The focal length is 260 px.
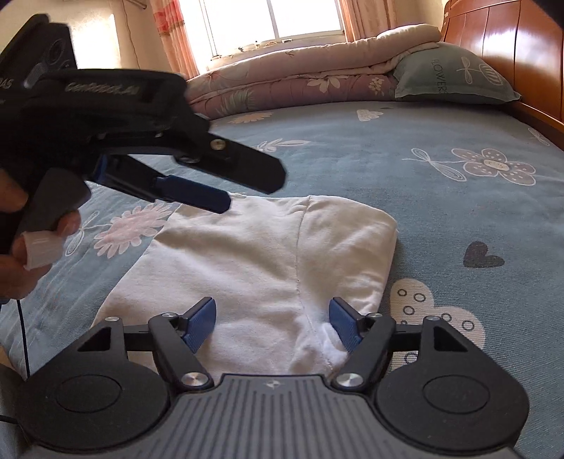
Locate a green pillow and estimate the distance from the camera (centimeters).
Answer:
[451,74], 53.0 centimeters

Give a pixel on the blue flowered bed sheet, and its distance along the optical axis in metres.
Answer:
(423,198), 0.260 metres

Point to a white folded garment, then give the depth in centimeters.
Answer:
[268,254], 19.3 centimeters

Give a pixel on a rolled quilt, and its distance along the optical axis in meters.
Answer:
[300,81], 0.827 meters

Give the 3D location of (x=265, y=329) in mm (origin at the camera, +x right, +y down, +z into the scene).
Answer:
(-4, 50, 142)

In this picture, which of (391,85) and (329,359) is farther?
(391,85)

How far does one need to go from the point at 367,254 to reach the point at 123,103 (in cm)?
16.8

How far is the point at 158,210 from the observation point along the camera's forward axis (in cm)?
37.8

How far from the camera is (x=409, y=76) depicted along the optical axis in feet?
1.980

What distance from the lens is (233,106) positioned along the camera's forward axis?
3.047ft

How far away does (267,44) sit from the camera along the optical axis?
2.076 meters

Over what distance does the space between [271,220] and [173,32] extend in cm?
294.2

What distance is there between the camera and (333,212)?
8.55 inches

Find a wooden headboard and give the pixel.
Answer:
(494, 53)

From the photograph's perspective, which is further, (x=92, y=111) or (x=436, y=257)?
(x=436, y=257)

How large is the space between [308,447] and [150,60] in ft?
10.624

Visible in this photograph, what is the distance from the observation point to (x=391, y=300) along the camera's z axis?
0.570ft

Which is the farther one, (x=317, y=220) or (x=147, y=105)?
(x=317, y=220)

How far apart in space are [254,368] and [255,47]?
284.3cm

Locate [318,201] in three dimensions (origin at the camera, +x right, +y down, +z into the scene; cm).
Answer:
(4.1, -3.5, 23.1)

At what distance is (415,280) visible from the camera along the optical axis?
7.12 inches

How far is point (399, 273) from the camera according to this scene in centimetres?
19.1
